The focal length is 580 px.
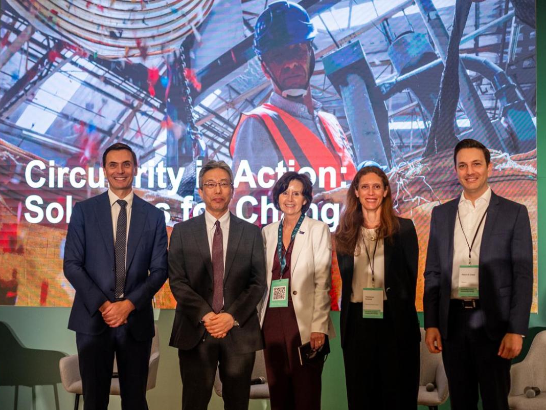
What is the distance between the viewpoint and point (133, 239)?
3.27 meters

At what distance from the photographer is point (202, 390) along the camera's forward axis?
3.09m

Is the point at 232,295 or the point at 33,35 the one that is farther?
the point at 33,35

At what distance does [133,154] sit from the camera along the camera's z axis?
342 centimetres

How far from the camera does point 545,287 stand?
14.0ft

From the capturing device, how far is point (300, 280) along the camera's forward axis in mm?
3249

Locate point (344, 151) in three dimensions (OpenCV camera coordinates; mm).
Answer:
(553, -413, 4419)

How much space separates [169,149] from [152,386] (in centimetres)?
178

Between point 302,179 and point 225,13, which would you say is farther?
point 225,13

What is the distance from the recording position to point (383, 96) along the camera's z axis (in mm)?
4413

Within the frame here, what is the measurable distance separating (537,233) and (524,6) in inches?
67.1

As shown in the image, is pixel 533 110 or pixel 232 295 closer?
pixel 232 295

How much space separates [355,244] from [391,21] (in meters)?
2.10

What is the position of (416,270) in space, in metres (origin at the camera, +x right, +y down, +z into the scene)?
(0.78, 0.35, 3.12)

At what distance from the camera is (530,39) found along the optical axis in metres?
4.29

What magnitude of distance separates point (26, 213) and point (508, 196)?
3771 mm

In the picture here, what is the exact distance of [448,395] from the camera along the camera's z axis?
397 centimetres

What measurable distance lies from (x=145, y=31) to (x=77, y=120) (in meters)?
0.90

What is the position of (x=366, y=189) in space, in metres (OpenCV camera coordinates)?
(0.52, -0.09, 3.19)

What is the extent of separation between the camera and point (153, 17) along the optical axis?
15.4 ft

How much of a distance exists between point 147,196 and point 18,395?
197 centimetres
